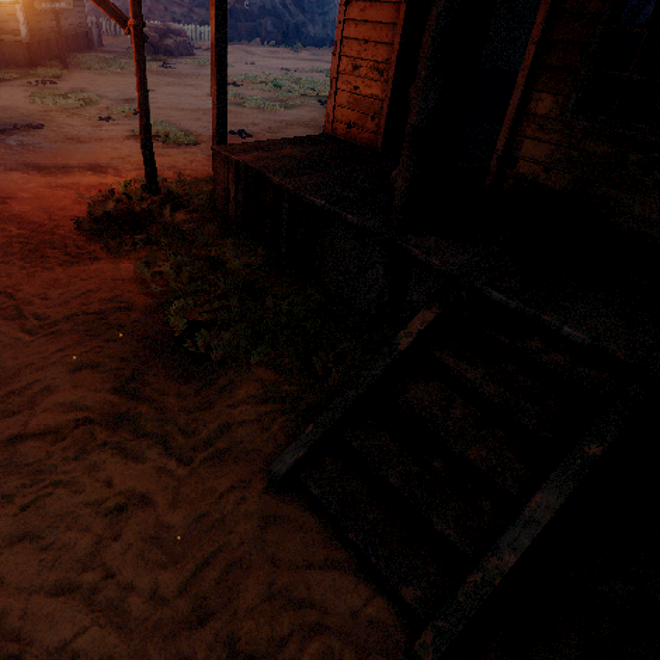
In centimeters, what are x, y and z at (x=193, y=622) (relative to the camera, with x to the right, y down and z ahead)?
(-69, 143, 228)

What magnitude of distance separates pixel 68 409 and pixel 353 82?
5.35 m

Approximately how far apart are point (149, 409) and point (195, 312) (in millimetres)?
1257

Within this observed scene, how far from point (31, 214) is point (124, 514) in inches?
189

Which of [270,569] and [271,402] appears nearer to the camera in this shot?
[270,569]

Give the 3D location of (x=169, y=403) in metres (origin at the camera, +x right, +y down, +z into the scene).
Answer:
(-1.23, 0.54, 3.35)

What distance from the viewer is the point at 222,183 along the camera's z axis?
574 cm

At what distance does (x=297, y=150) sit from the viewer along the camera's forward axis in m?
5.64

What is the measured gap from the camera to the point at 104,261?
15.8 ft

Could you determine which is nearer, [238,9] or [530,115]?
[530,115]

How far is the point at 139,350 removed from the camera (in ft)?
12.3

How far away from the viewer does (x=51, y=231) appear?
525cm

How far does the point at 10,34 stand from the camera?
13.2 metres

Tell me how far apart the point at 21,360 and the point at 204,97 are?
1244 cm

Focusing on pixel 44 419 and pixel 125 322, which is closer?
pixel 44 419

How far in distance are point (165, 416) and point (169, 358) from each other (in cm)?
66

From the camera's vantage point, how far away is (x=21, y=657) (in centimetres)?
206

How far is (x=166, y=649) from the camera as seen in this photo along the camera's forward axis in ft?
7.11

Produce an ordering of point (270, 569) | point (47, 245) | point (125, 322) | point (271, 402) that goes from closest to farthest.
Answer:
point (270, 569), point (271, 402), point (125, 322), point (47, 245)

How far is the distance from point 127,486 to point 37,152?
757cm

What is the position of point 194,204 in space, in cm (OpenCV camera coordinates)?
(-181, -168, 570)

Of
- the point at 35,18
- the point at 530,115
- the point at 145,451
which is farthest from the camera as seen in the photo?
the point at 35,18

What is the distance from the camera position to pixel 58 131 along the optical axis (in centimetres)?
872
